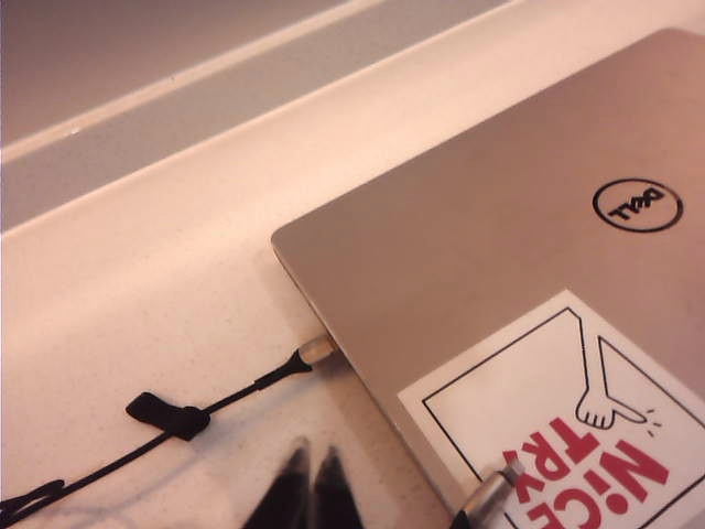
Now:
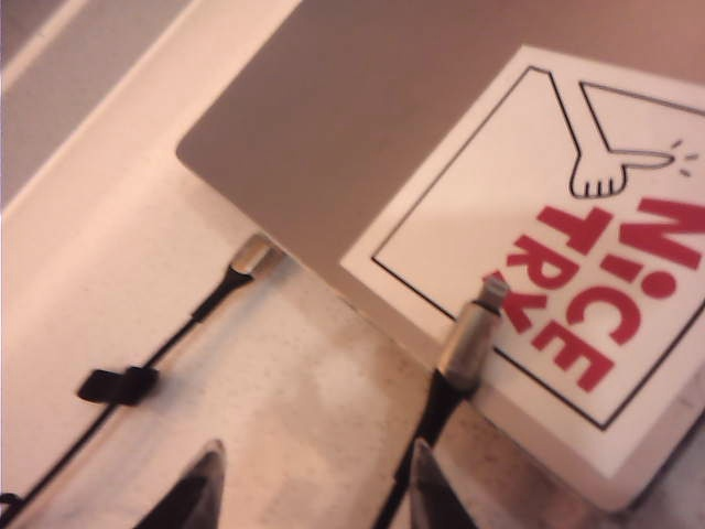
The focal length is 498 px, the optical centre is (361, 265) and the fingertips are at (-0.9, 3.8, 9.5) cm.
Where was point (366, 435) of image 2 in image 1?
out of view
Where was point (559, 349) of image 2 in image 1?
[544, 524]
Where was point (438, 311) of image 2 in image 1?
[466, 463]
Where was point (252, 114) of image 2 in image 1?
[347, 234]
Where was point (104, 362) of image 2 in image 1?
[153, 386]
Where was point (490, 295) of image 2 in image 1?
[513, 473]
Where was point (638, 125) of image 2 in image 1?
[629, 386]
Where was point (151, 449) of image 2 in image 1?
[182, 479]
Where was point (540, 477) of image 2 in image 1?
out of view
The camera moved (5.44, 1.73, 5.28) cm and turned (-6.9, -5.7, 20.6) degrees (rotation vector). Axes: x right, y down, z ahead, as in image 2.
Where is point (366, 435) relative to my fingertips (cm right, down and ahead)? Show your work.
Match in image 1: out of view, so can't triangulate
Depth ~ 14.7 cm
Right of the camera = (x - centre x) * depth / focal length = (366 - 361) * 14.7 / 498 = 0.1 cm
Down from the camera = (y - centre y) * depth / focal length = (435 - 265) * 14.7 / 498 = 5.0 cm
From the fingertips = (right, down, depth) - fingertips = (0.1, 5.0, 14.7) - (-0.9, 3.8, 9.5) = (1.0, 1.2, 5.2) cm
Is that point where the fingertips would close? no
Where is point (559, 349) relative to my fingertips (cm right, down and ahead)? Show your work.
Match in image 1: (544, 524)
Lens distortion: small
Corrected for the turn = (544, 524) rotated by (6.9, 5.7, -20.6) degrees = (662, 376)
Disparity in x = 662 - 559 = 103 px
Pixels from centre = 662 - 361 = 301 px
Depth = (focal length * move right - pixels from centre * move ahead) / disparity = (498 * 5.44 - 301 * 5.28) / 103 = (2709.12 - 1589.28) / 103 = 1119.84 / 103 = 10.9 cm
Right of the camera = (x - centre x) * depth / focal length = (559 - 361) * 10.9 / 498 = 4.3 cm
Down from the camera = (y - centre y) * depth / focal length = (349 - 265) * 10.9 / 498 = 1.8 cm
From the fingertips = (right, down, depth) - fingertips = (4.3, 1.8, 10.9) - (-0.9, 3.8, 9.5) = (5.2, -2.0, 1.4) cm
Is that point where the fingertips would close? no
